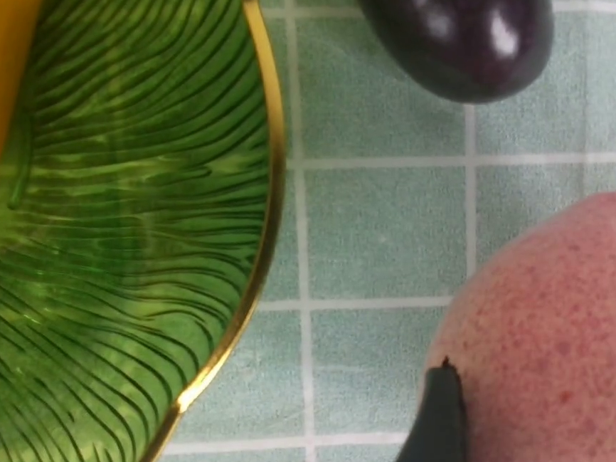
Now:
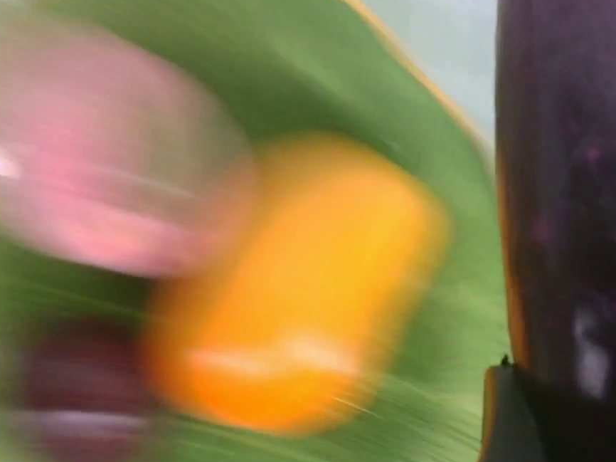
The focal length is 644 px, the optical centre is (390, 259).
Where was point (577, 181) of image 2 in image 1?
moved
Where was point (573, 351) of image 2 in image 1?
moved
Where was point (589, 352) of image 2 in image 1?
moved
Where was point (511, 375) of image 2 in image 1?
on the gripper
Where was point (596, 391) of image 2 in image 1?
moved
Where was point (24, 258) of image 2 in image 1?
out of view
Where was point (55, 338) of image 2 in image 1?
out of view
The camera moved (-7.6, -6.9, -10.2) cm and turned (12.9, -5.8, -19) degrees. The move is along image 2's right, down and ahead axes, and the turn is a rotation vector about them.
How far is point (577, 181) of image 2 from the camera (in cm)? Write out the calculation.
Match in image 1: it moved, so can't triangulate
Depth by eye ≈ 9.7 cm
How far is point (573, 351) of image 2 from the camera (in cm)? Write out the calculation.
Match in image 1: it moved, so can't triangulate
Depth by eye ≈ 9.8 cm
